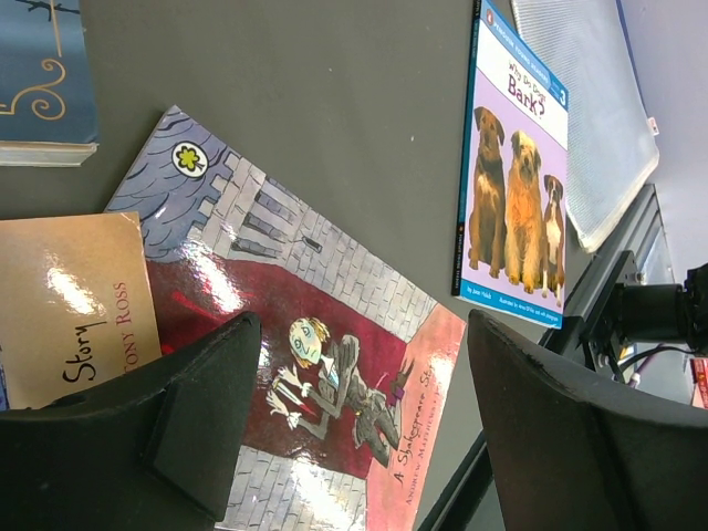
[request] How far apart, point to point, are point (592, 225) and point (533, 44)? [inches]
[reply] 7.1
[request] Point (362, 138) vs point (592, 225), which is nearer the lens?
[reply] point (362, 138)
[request] Let me know the depth of point (154, 267). [inches]
[reply] 5.7
[request] Any idea how far point (346, 467) is from point (362, 138)? [inches]
[reply] 6.4
[request] Point (533, 44) is how far from the camera? [inches]
[reply] 15.2
[request] Which is nearest the camera out of point (436, 300) and point (346, 467)?
[reply] point (346, 467)
[request] What is the distance between the camera and point (412, 503)? [inches]
[reply] 8.9
